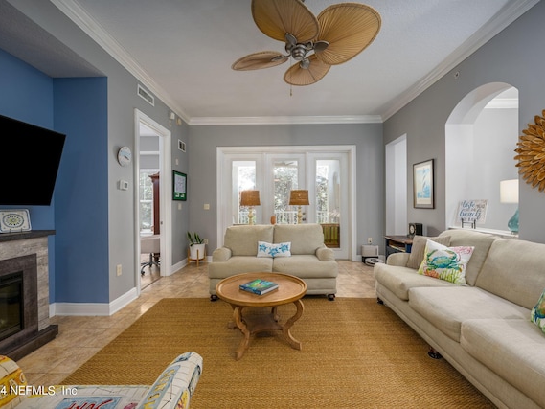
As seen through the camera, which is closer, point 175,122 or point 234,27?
point 234,27

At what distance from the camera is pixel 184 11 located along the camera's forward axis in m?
2.18

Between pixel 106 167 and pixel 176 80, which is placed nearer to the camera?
pixel 106 167

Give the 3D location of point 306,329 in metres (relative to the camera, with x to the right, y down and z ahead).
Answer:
(0.31, 1.16, 2.28)

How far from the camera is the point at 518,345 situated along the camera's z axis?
1208 millimetres

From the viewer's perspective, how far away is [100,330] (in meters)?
2.35

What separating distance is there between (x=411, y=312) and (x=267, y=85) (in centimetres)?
325

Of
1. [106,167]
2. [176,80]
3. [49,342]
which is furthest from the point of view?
[176,80]

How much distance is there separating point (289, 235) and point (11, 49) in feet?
11.0

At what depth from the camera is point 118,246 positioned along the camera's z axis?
2822 mm

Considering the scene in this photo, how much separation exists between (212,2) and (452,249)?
3055 millimetres

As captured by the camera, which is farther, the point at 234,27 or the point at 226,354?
the point at 234,27

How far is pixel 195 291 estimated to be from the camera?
3351 millimetres

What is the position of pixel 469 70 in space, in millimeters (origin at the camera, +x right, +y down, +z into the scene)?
(2164, -1469, 2650)

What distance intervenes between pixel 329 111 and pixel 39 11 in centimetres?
391

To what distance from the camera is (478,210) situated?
274 cm

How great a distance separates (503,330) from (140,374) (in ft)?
7.49

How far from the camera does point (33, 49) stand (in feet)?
7.07

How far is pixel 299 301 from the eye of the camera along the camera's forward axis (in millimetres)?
2046

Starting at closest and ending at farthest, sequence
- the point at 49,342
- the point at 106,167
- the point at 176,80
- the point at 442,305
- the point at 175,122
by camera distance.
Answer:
1. the point at 442,305
2. the point at 49,342
3. the point at 106,167
4. the point at 176,80
5. the point at 175,122

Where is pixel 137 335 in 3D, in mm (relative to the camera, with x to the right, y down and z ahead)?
(-1210, 1178, 2243)

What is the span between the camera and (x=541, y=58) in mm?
1911

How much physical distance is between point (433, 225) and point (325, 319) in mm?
2050
